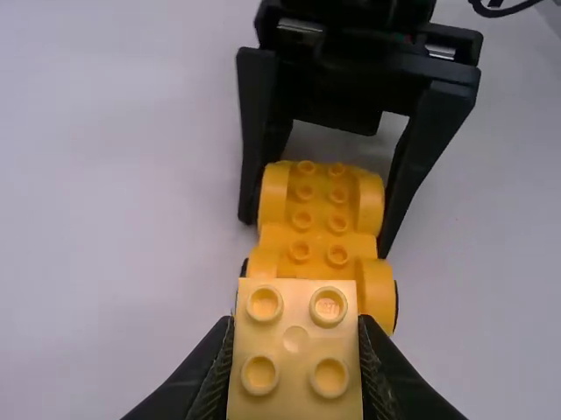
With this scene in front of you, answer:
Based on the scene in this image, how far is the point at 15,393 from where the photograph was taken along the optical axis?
0.12m

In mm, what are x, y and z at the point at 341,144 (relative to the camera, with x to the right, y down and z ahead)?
(35, -45, 222)

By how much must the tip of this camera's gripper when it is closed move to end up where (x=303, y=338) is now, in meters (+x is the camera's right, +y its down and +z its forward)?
(0.004, -0.002, -0.007)

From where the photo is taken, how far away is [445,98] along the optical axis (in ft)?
0.45

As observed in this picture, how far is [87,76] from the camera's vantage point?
0.24 meters

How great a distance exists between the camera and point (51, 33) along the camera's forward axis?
27.4cm

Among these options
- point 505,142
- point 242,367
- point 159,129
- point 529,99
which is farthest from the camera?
point 529,99

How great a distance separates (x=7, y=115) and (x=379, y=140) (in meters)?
0.24

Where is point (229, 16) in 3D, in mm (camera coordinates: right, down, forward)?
(-55, -183, 314)

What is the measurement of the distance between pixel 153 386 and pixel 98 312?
4.1 centimetres

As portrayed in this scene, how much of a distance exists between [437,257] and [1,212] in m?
0.22

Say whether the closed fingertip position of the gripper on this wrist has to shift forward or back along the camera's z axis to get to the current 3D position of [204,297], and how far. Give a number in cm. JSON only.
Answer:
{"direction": "forward", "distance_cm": 5.8}

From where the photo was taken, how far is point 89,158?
19.7cm

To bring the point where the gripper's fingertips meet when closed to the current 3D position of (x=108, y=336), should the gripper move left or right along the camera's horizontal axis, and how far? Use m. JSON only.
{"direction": "left", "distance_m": 0.075}

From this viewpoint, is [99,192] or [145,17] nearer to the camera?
[99,192]

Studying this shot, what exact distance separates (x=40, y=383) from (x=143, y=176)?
10.7 centimetres

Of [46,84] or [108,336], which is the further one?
[46,84]

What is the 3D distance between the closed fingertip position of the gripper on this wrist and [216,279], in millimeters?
73

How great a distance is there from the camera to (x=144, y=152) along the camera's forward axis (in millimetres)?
203

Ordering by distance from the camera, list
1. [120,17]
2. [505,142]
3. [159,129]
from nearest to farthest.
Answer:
[159,129]
[505,142]
[120,17]

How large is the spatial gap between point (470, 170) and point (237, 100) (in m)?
0.16

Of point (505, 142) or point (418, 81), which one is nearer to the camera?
point (418, 81)

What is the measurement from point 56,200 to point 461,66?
0.20 metres

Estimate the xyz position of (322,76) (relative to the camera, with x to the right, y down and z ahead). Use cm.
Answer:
(1.5, -6.2, 15.5)

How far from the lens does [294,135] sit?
0.22m

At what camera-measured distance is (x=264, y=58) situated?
0.15 m

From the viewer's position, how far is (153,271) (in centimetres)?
15.8
